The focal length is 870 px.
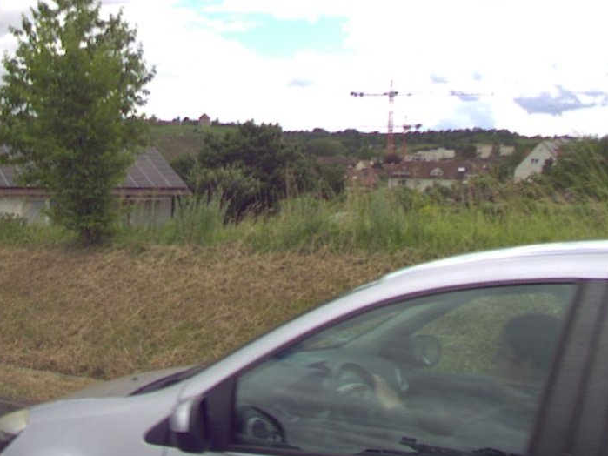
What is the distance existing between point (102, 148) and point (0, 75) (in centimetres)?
412

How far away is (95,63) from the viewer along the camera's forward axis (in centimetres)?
1093

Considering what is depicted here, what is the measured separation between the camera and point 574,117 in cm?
856

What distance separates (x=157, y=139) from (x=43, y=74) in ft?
7.30

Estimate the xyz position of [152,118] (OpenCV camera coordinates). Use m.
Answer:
(-2.50, -1.76, 14.23)

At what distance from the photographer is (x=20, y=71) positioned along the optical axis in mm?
13494

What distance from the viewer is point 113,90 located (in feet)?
35.8

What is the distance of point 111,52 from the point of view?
43.5ft

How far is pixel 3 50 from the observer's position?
13864 mm

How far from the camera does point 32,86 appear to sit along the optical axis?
42.9 ft

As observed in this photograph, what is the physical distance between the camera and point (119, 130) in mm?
11435

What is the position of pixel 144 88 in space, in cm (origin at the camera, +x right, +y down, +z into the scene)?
(-269, -231, 1454)

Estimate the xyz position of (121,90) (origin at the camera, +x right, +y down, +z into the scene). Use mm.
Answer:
(-2372, -1749, 11127)

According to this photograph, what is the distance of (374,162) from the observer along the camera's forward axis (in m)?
10.4

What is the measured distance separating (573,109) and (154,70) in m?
7.86
